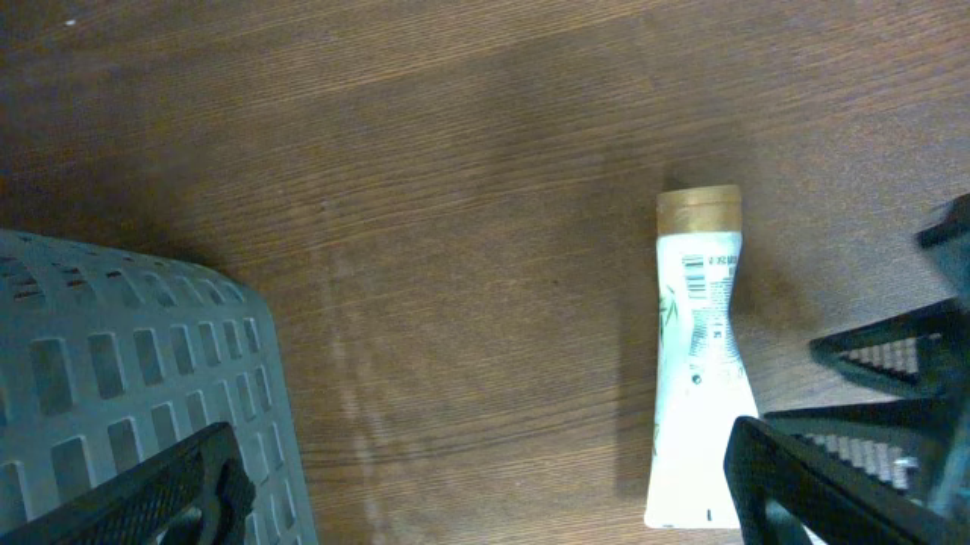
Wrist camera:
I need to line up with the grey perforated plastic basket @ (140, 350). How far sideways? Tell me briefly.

15.2 cm left or so.

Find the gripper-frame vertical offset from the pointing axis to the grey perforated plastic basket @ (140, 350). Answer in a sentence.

Move the gripper 5.2 cm down.

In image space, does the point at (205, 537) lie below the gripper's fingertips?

Yes.

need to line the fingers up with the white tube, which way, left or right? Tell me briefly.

Right!

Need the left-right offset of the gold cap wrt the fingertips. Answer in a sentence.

It comes to 12.4 cm right.

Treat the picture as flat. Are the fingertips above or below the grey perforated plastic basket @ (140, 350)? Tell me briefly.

The fingertips appear below the grey perforated plastic basket @ (140, 350) in the picture.

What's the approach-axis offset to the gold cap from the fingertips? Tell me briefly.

Roughly 20.9 cm.

